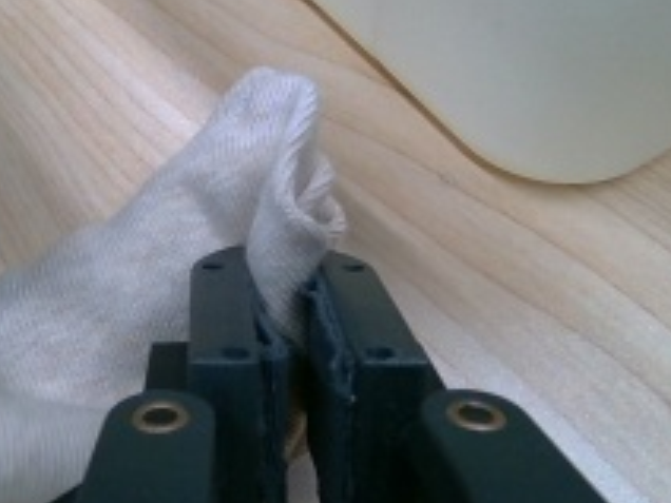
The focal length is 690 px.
(1) is the surface at (x=58, y=393) behind the surface at (x=96, y=61) depth-wise
Solution: no
(2) What's the distance from my viewpoint to the surface at (x=83, y=289)?
Solution: 0.092 m
(3) Roughly how far is the surface at (x=14, y=336) from the surface at (x=83, y=289) in the actual scene?
Solution: 0.012 m
(4) Need to know if the surface at (x=163, y=419) is further from the camera than the surface at (x=400, y=93).
Solution: no
(5) Can you tell me which is farther away, the surface at (x=507, y=450) or the surface at (x=14, y=336)?
Solution: the surface at (x=14, y=336)
(6) How far is the surface at (x=96, y=61) away from the surface at (x=507, y=450)?
Solution: 0.145 m
